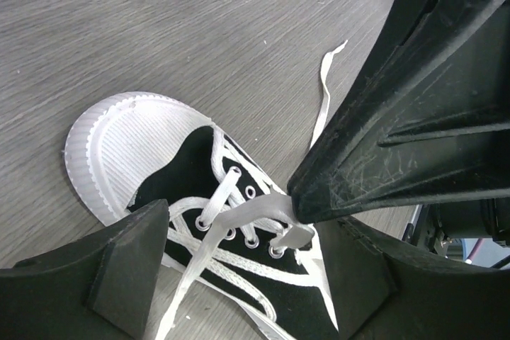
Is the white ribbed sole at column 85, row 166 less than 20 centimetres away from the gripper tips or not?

Yes

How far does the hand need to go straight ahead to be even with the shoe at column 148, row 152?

0.033 metres in the pointing direction.

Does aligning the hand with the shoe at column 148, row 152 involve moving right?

No

